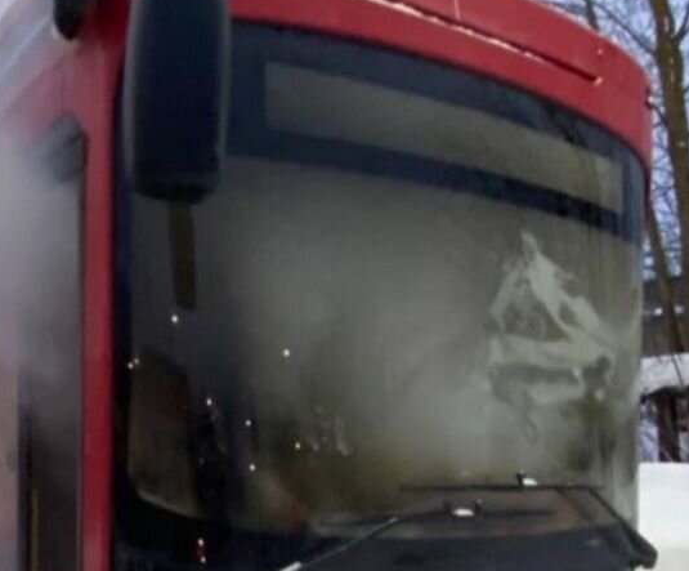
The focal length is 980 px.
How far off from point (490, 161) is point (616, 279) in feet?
2.75

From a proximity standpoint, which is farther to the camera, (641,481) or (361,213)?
(641,481)

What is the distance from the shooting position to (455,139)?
3541 millimetres

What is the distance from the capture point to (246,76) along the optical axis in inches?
123

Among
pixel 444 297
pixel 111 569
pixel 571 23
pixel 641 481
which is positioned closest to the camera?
pixel 111 569

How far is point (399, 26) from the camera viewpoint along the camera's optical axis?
3479 millimetres

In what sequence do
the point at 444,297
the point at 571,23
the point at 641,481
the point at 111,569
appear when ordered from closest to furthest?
1. the point at 111,569
2. the point at 444,297
3. the point at 571,23
4. the point at 641,481

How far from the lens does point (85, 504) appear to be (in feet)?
9.81

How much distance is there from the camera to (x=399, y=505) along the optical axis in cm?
312

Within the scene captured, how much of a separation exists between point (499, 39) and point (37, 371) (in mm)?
2079

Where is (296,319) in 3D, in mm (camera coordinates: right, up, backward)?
(-153, -107, -3103)

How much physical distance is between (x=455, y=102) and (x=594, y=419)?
1.29 metres

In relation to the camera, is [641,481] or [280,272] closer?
[280,272]

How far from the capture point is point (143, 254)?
300 centimetres

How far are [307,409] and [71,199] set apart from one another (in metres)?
1.14

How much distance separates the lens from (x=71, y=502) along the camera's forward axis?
12.3 ft

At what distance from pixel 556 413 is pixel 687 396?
8.18 metres

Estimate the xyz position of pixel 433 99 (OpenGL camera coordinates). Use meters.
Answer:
(0.29, 0.62, -3.52)

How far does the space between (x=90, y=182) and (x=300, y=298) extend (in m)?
0.78

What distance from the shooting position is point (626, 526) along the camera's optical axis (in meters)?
3.77

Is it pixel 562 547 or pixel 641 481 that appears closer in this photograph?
pixel 562 547

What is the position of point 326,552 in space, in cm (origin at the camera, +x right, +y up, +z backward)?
(-5, -82, -294)

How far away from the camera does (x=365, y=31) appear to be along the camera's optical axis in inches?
133
